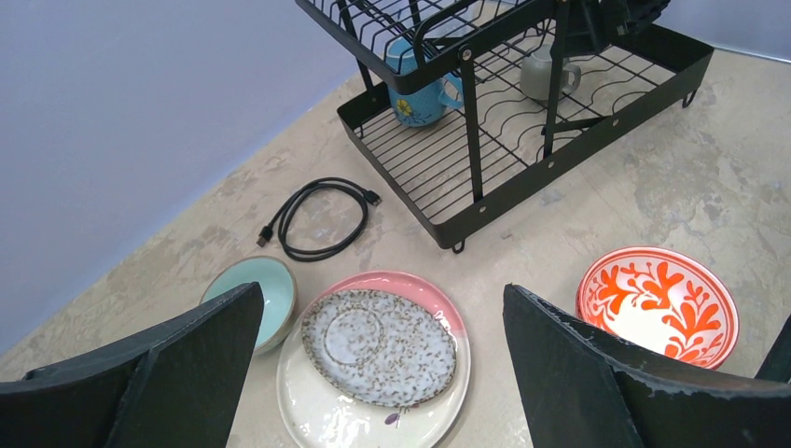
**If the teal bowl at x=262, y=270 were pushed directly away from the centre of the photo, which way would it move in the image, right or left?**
left

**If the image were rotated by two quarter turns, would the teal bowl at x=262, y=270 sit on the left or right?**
right

